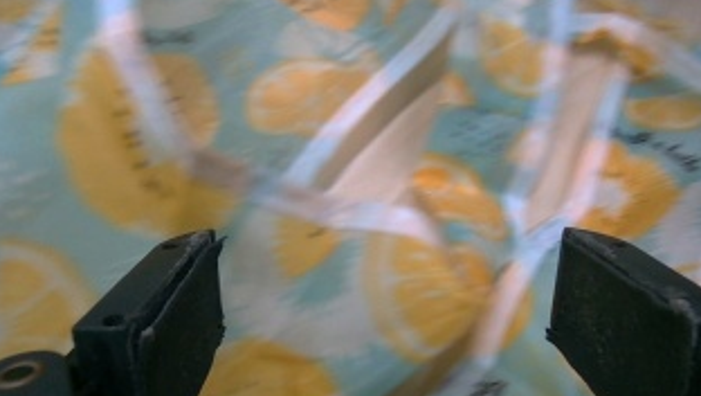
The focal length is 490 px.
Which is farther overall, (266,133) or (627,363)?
(266,133)

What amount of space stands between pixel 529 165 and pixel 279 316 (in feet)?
0.327

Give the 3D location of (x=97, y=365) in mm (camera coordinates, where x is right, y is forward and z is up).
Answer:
(-34, 64, -23)

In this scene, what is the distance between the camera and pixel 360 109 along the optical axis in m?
0.174

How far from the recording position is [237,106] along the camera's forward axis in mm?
168

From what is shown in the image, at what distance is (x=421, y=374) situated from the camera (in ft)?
0.430

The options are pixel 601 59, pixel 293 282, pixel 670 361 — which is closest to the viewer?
pixel 670 361

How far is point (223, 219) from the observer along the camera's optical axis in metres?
0.146

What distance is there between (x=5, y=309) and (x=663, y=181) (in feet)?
0.695

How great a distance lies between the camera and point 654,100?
194 millimetres

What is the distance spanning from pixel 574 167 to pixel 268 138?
10.7 cm

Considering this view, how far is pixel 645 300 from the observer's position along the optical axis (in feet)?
0.242

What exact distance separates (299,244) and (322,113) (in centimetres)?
5.0

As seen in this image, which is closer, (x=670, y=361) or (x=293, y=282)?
(x=670, y=361)

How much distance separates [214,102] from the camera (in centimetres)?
16.8

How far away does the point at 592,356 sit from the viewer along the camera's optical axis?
86mm

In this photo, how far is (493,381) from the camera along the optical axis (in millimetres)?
133

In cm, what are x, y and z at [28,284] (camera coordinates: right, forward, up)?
(-8.8, 13.1, -2.4)

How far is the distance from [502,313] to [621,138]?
0.089 metres

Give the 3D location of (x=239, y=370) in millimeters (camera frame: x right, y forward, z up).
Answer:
(-28, 120, -43)

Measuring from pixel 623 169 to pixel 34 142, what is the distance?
0.195 meters

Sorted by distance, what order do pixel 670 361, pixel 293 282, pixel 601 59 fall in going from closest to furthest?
pixel 670 361 < pixel 293 282 < pixel 601 59
